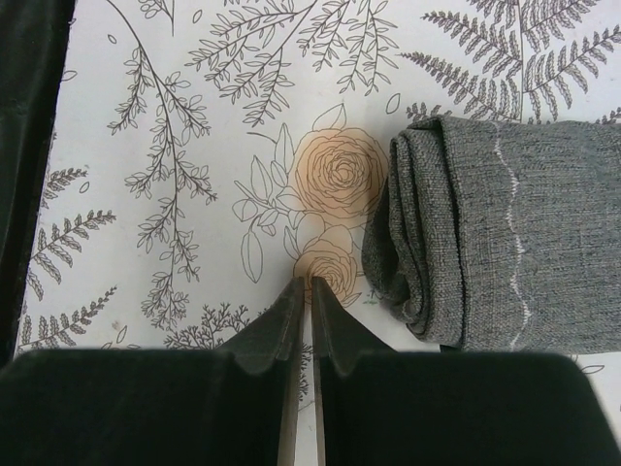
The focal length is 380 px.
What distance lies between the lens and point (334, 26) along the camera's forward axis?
15.1 cm

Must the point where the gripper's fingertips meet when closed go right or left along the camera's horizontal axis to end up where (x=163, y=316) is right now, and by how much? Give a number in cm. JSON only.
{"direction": "left", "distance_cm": 5.7}

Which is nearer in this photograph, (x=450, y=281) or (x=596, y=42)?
(x=450, y=281)

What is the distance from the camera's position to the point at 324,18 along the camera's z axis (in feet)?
0.495

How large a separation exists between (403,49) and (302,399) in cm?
15.0

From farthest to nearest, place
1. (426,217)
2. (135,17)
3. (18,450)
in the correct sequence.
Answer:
(135,17), (426,217), (18,450)

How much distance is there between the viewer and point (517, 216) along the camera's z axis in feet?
0.419

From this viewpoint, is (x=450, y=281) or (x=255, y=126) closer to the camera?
(x=450, y=281)

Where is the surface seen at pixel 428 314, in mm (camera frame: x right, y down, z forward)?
(39, 25, 126)

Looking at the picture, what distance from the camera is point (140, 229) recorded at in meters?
0.149

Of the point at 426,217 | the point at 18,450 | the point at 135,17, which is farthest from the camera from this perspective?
the point at 135,17

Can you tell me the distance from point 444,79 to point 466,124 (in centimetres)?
4.2

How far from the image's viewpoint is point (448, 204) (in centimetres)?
12.2

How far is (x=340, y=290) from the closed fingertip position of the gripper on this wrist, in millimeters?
15

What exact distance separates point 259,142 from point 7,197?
0.099 metres

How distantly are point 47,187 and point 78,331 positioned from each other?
2.26 inches

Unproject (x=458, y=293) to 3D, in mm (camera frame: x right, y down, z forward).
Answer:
(48, 18, 124)

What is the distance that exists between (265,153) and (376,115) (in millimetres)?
48

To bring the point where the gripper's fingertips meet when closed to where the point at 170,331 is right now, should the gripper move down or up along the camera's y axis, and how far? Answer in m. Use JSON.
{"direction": "down", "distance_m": 0.019}

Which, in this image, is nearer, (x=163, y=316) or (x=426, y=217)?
(x=426, y=217)

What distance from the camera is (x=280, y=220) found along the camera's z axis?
153mm

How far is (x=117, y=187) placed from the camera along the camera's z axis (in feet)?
0.485

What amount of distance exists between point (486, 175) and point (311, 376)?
0.102 m

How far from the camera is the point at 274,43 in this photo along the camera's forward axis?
0.150 meters

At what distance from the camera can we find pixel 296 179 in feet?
0.502

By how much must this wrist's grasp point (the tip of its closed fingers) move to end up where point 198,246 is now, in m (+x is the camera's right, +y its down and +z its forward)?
(-0.043, -0.016, 0.002)

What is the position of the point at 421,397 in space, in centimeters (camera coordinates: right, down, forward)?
(0.9, 1.3, 3.1)
